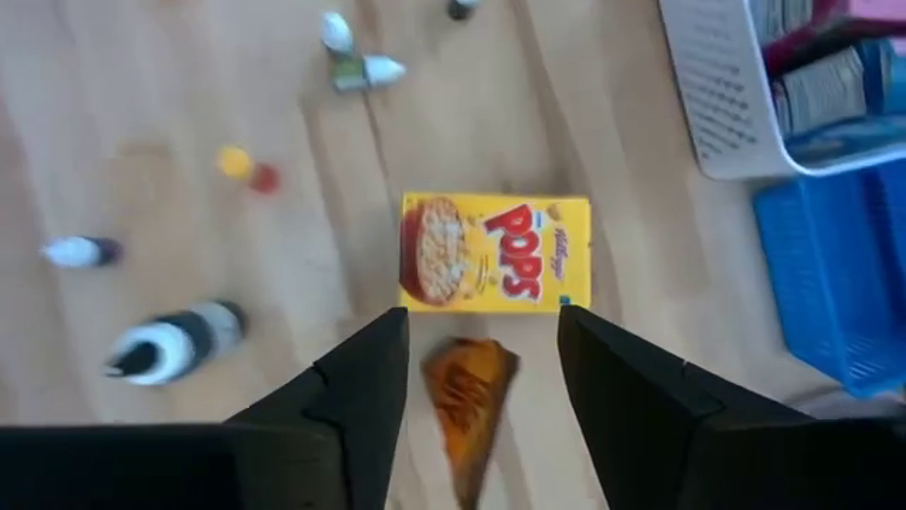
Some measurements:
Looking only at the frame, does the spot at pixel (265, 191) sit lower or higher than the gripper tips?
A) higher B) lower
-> A) higher
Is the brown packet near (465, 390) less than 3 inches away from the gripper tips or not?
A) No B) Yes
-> A) No
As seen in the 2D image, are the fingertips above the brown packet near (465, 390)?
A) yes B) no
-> A) yes
